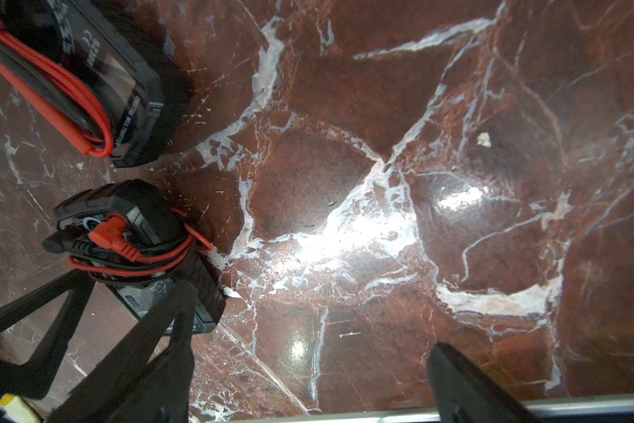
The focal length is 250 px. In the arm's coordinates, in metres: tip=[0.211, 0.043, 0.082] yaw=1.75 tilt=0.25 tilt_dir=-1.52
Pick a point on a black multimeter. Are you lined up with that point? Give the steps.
Black multimeter: at (68, 20)
Spot straight below the gripper: (340, 240)
Error right in the picture: about -0.132 m
Error up in the picture: about 0.112 m
Picture right, in the arm's axes = (cos(yaw), sin(yaw)) = (cos(1.75), sin(1.75)) = (-0.178, 0.984)
Picture up, in the arm's axes = (-sin(yaw), cos(yaw)) = (-0.984, -0.178)
Move = error right * picture right + error up * picture up = -0.132 * (-0.178, 0.984) + 0.112 * (-0.984, -0.178) = (-0.087, -0.150) m
Goal = tip + move = (0.211, 0.043) + (-0.087, -0.150) = (0.124, -0.107) m
Distance to move = sqrt((-0.087)^2 + (-0.150)^2) = 0.173 m
Lined up (within 0.02 m)? 0.173 >= 0.02, so no
